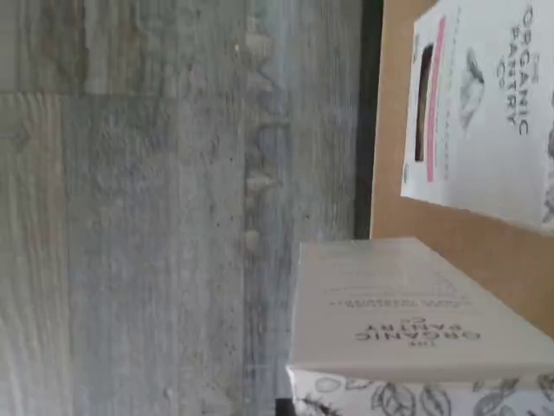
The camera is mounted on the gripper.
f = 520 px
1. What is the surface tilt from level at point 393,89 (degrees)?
23
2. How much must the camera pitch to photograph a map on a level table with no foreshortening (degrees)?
8
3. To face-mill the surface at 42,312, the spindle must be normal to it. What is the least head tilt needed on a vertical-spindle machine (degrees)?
0
